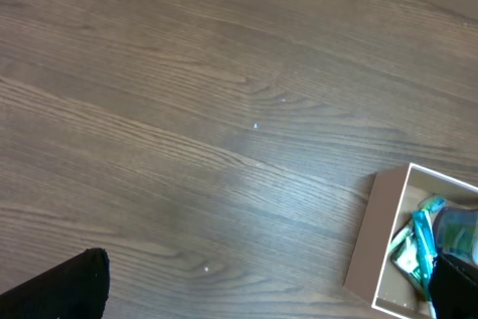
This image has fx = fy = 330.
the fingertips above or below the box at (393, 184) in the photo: Below
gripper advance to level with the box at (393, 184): 31.1 cm
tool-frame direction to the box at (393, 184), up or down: Down
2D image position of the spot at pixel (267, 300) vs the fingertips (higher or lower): Lower
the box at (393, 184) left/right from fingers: Right 16.5 cm
